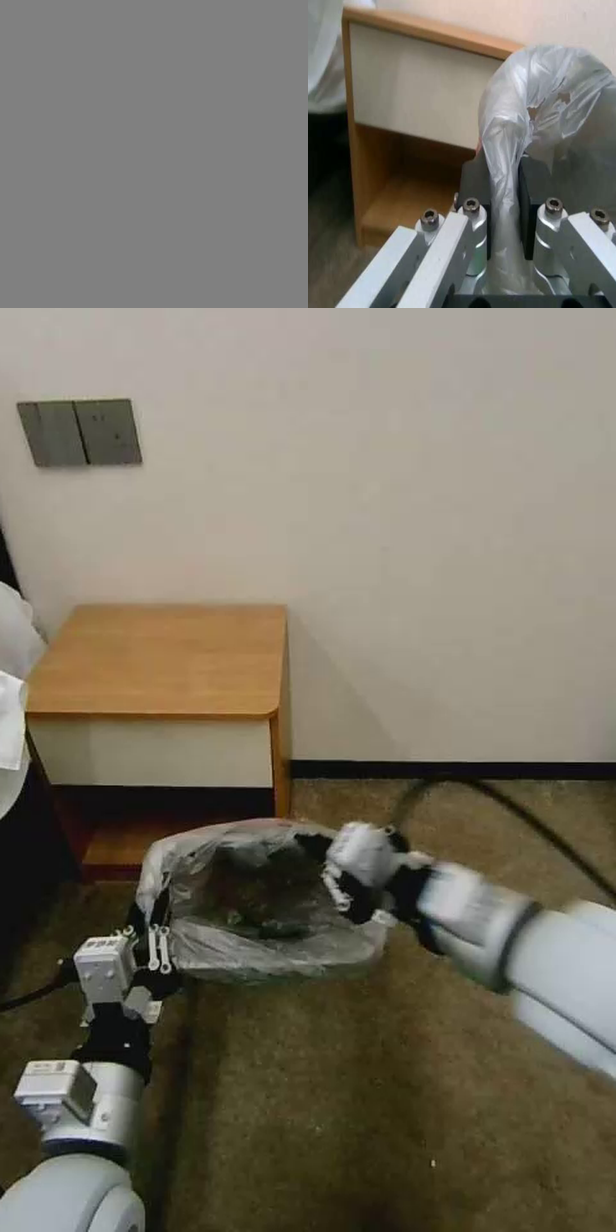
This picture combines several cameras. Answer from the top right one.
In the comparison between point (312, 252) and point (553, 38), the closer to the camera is point (312, 252).
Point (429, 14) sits 0.67 m from the camera.
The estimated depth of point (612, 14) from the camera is 0.61 m.
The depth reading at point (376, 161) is 0.59 m.
